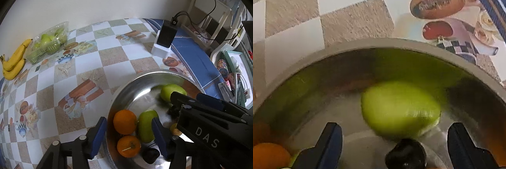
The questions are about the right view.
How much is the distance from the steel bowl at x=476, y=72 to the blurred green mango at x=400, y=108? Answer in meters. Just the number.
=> 0.06
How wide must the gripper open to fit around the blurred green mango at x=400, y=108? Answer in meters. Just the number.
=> 0.04
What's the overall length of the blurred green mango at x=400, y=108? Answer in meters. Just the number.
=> 0.05
